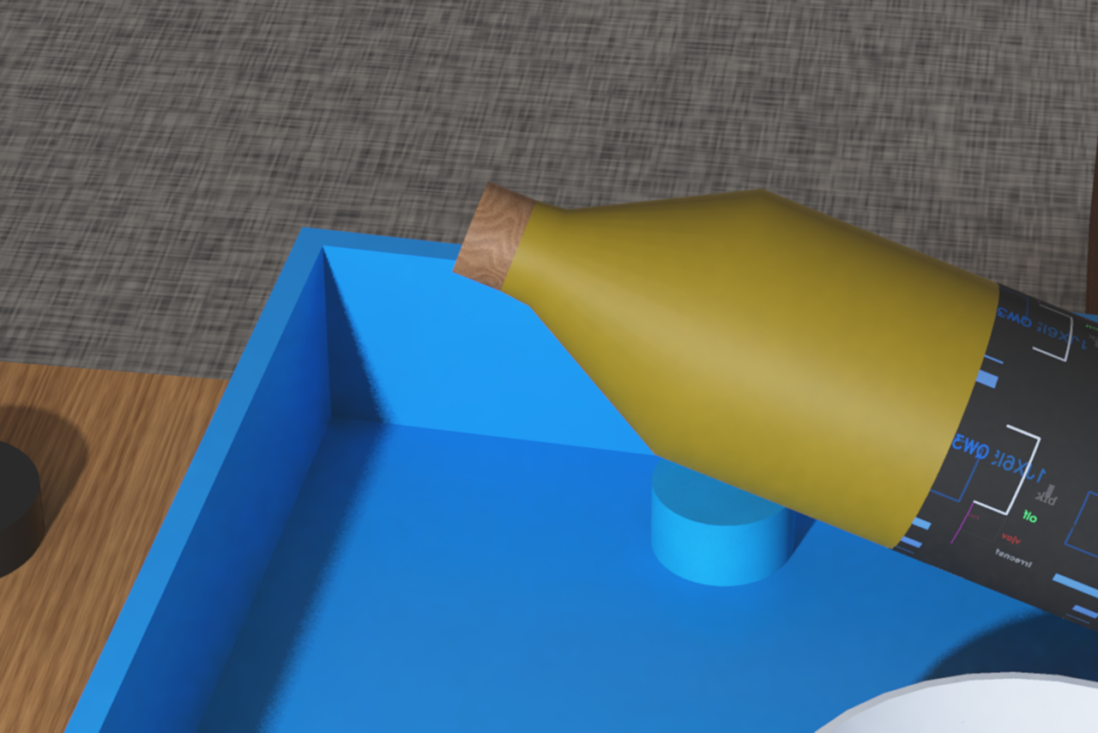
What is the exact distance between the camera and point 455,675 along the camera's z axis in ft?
3.787

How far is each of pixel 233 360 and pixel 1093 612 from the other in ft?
6.078

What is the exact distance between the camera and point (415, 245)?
1224 mm

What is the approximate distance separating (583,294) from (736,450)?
6.5 centimetres

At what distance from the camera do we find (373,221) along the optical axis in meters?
3.058

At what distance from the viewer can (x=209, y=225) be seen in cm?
305.6

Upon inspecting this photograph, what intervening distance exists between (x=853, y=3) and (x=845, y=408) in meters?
2.313

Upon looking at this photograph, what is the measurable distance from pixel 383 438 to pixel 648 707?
0.548 ft

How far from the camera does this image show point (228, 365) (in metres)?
2.892

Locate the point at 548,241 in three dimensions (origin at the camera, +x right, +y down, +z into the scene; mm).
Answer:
(0, -38, 1095)

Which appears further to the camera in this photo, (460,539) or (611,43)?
(611,43)

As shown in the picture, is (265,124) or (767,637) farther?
(265,124)

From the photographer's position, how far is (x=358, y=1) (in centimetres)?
335.7

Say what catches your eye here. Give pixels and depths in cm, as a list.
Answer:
- cylinder [716,529]: 117.6 cm

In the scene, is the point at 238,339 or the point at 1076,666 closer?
the point at 1076,666

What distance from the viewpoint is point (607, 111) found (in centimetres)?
319.9

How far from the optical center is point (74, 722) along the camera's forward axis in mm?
1029

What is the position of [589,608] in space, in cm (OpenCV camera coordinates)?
(1.3, 7.9, 118.1)
